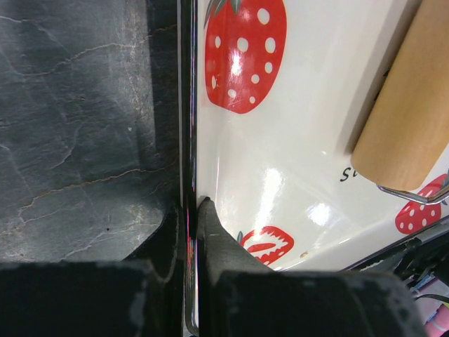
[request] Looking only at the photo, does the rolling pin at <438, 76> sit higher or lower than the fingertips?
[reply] Higher.
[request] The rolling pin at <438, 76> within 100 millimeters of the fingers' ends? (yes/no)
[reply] No.
